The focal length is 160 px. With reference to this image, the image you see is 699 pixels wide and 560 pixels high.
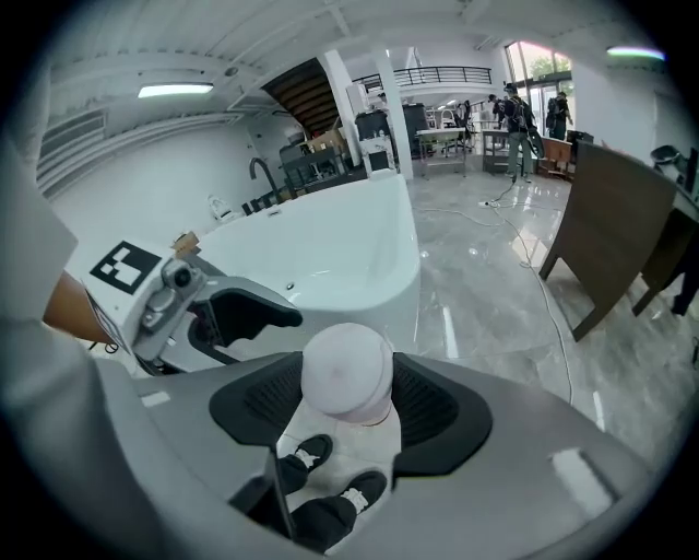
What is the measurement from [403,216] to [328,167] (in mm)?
3262

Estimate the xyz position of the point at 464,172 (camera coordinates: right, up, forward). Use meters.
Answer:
(1.926, 1.699, 2.191)

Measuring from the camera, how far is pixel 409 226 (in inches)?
11.47

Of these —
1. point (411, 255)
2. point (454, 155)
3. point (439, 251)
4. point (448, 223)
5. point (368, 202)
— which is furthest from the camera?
point (454, 155)

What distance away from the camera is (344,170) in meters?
2.845

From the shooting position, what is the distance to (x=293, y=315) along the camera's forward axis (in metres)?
0.160

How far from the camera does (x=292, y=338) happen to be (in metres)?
0.297

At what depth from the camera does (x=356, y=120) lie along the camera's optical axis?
7.667ft

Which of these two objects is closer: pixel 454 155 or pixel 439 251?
pixel 439 251

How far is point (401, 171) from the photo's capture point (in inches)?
98.41

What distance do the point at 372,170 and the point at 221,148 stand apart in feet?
11.552

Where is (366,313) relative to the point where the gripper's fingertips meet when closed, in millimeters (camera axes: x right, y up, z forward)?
(27, 6, 86)

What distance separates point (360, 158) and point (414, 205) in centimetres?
190.2

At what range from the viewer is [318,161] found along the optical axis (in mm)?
2335

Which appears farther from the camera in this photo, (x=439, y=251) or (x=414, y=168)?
(x=414, y=168)

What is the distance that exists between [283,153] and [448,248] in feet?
12.595

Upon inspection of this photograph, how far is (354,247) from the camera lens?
0.857 metres

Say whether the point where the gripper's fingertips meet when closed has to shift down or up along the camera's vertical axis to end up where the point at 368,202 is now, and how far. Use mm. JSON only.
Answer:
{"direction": "up", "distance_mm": 375}

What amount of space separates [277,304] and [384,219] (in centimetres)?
67.8

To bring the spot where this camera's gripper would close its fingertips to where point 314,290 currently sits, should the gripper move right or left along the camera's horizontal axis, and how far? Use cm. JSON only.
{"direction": "left", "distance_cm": 19.7}

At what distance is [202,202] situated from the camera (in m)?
2.487

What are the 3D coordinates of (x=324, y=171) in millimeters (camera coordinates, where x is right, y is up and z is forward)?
(-482, 1983, 2892)

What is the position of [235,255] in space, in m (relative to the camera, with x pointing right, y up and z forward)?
(-0.853, 0.136, 1.088)

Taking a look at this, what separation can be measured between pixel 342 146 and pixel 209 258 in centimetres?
285.9

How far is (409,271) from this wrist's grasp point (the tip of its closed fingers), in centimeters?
14.3

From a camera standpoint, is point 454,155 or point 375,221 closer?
point 375,221

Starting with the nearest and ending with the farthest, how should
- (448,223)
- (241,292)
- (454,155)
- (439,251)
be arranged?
(241,292) < (439,251) < (448,223) < (454,155)
